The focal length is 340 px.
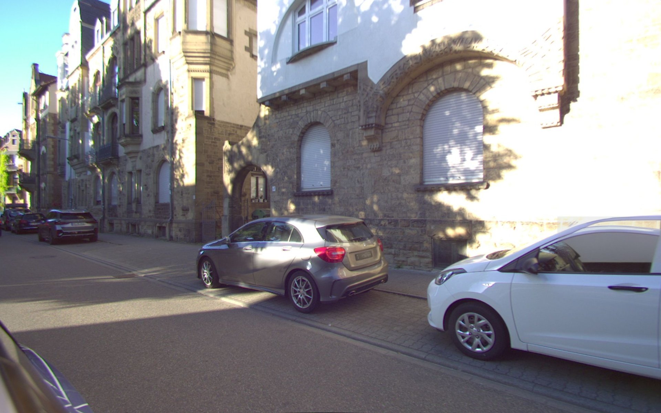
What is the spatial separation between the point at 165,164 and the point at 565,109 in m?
16.6

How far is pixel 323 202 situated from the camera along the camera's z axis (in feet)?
32.6

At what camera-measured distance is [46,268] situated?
9.31 m

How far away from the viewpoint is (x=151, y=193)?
17903 millimetres

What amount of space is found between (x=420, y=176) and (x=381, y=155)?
46.2 inches

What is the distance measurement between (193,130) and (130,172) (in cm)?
789

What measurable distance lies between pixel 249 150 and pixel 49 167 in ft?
112

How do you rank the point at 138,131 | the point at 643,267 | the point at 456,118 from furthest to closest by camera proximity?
1. the point at 138,131
2. the point at 456,118
3. the point at 643,267

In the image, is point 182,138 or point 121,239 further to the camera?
point 121,239

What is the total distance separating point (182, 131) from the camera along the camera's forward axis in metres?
15.5

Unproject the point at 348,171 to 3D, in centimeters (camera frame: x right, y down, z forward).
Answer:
(63, -88, 927)

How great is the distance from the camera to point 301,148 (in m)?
10.8

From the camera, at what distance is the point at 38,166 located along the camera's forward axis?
3739cm

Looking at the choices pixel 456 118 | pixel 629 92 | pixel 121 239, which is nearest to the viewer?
pixel 629 92

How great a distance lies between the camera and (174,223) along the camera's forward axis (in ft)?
52.1

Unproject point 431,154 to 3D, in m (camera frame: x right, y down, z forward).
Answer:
(2.47, -1.14, 7.94)

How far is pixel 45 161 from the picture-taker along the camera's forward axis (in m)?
35.1

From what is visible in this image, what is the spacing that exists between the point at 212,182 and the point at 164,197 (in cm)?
360

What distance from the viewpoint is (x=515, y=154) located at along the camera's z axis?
663 centimetres

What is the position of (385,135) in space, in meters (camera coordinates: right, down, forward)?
(1.48, -1.68, 8.52)

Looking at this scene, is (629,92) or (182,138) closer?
(629,92)

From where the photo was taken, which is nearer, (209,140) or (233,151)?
(233,151)

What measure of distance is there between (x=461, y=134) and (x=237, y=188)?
28.3 ft
